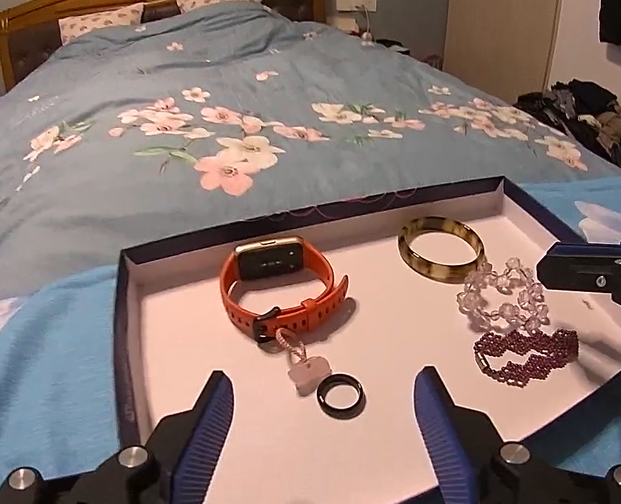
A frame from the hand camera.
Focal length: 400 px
Give the depth of the surface at (414, 362) relative to the camera. About 20.0 centimetres.
Would you say the surface at (289, 311) lies more than 40 centimetres from where the camera is? Yes or no? No.
The surface at (164, 253) is how far from the camera? About 24.0 centimetres.
